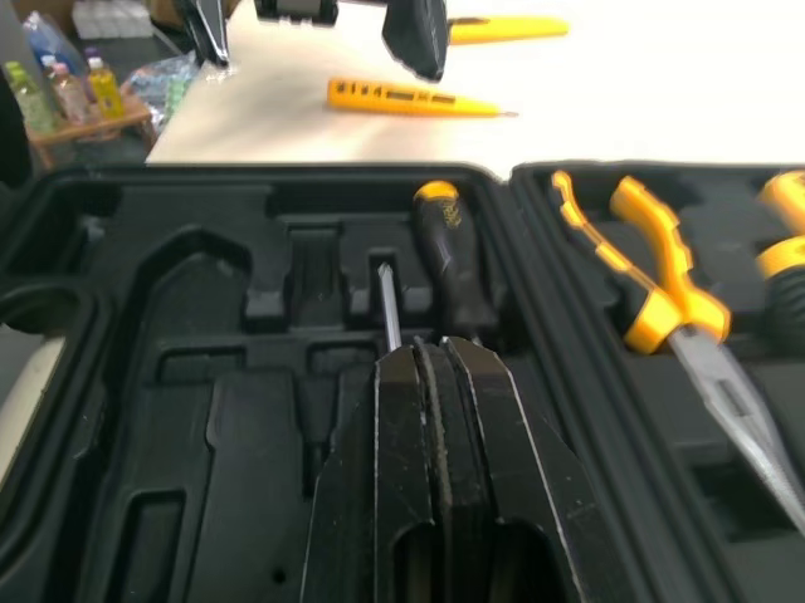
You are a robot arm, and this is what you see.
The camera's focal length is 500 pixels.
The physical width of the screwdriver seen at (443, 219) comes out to 2.1 cm.
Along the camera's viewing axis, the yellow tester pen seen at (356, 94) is 32.0 cm out.
